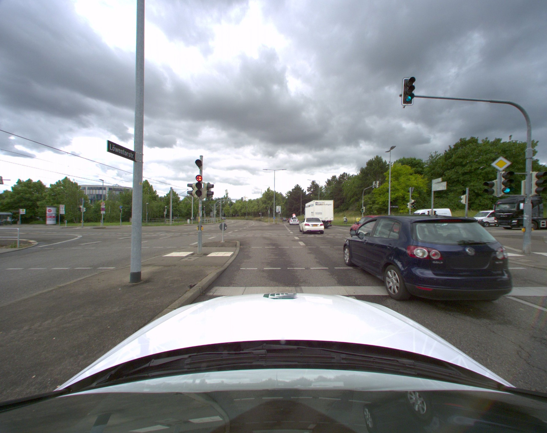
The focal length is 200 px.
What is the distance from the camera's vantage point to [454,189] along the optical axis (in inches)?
1714

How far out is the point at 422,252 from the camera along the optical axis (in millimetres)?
3097

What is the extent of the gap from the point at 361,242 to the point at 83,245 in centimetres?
1437

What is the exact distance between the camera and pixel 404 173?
46.9 metres

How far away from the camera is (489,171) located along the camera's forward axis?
130ft

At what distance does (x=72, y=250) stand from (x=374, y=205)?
166ft

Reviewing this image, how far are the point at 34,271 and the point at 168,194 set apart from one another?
71275 mm

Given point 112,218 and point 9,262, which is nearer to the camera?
point 9,262

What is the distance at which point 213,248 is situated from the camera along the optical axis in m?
9.43

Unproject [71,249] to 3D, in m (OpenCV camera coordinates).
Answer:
(-10.25, 1.66, 10.18)

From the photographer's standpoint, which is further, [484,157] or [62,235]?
[484,157]

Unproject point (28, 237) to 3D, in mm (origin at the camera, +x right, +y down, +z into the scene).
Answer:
(-20612, 1781, 16939)

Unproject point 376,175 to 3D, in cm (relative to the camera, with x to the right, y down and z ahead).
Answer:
(2633, -1051, 5456)

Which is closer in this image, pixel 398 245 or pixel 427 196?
pixel 398 245

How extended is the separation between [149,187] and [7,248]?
5908 centimetres

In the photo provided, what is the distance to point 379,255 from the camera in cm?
420

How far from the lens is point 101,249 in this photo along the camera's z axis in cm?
999

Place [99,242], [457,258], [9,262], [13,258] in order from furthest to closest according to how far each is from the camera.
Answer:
[99,242] → [13,258] → [9,262] → [457,258]

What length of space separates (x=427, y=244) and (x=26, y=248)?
1697cm

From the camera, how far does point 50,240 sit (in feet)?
47.7

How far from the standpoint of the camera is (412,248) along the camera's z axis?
3.30m

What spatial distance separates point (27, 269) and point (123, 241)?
25.8 feet

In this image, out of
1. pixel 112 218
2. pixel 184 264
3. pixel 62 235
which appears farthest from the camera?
pixel 112 218
